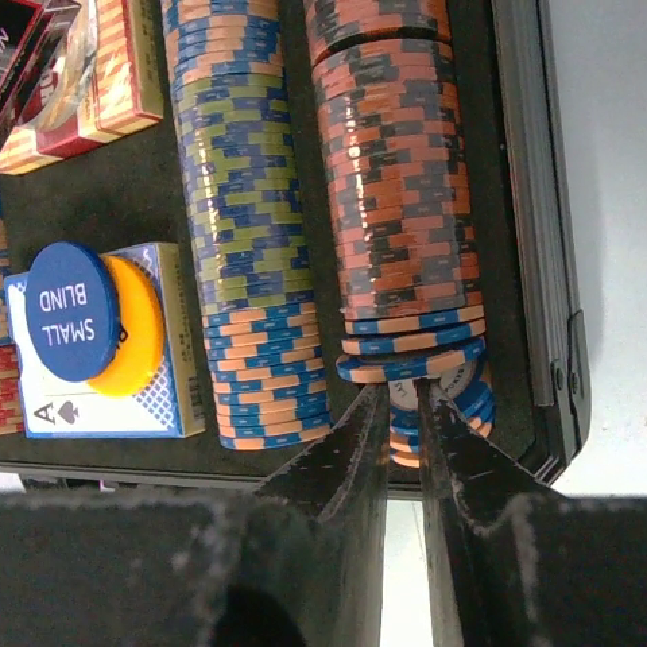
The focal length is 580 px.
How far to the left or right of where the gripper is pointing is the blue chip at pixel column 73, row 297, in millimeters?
112mm to the left
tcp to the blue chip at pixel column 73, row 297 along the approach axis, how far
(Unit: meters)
0.050m
